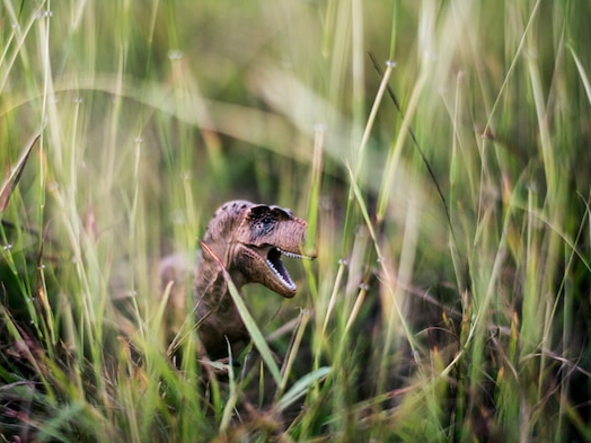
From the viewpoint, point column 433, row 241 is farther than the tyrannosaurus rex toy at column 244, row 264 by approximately 5.0 inches.
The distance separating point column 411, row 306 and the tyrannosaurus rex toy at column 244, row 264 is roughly 5.7 inches.
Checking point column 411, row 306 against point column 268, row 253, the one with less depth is point column 268, row 253.
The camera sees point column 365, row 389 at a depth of 25.6 inches.
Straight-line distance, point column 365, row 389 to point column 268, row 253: 4.2 inches.
